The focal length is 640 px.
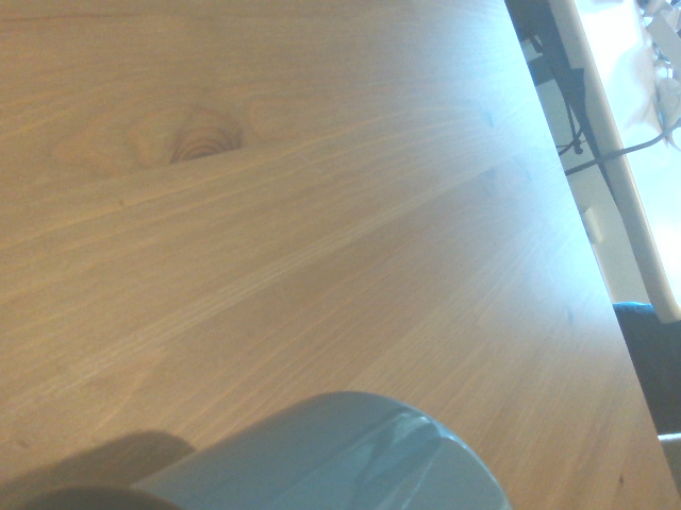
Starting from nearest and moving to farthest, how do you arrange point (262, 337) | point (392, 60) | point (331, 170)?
point (262, 337) → point (331, 170) → point (392, 60)

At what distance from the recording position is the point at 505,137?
44.1cm

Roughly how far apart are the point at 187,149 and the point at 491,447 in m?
0.205

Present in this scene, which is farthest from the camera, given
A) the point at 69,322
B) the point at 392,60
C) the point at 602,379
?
the point at 602,379

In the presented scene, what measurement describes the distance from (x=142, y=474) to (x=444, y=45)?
1.041ft

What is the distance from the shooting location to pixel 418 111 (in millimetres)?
341

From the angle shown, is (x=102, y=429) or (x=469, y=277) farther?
(x=469, y=277)

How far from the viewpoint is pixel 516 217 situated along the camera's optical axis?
420mm

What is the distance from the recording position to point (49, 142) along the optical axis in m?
0.163

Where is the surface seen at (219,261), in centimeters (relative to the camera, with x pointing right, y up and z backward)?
(-3.6, 0.0, -19.9)

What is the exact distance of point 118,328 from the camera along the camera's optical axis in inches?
6.51

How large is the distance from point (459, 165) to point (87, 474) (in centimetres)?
27.2

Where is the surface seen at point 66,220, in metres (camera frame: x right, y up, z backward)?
(-0.067, 0.011, -0.161)

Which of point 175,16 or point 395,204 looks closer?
point 175,16

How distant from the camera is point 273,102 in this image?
0.792 feet

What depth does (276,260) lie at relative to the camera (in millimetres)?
220

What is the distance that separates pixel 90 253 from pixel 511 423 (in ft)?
0.804

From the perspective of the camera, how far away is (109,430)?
157 mm

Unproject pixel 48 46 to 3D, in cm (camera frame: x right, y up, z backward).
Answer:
(-7.5, 5.7, -17.0)

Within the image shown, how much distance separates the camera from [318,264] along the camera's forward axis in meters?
0.239

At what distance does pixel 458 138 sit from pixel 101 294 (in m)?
0.260

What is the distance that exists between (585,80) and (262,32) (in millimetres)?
579
